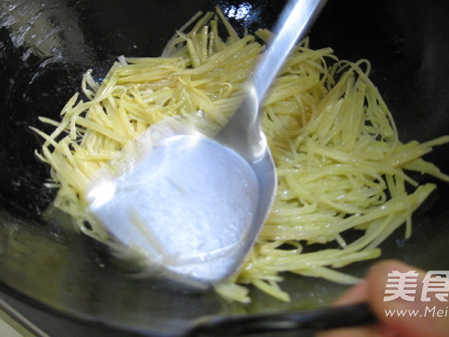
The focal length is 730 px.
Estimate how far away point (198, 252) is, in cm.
40.1
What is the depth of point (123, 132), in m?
0.468
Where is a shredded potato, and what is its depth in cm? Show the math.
Location: (298, 131)
Edge pixels: (72, 98), (428, 194)
Span in the image = √((428 − 72)² + (194 − 98)²) = 369 px
Actual span ≈ 23.5 cm
Depth = focal length × actual span / span in the image = 730 × 23.5 / 369 = 46.5 cm
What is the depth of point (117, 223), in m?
0.418
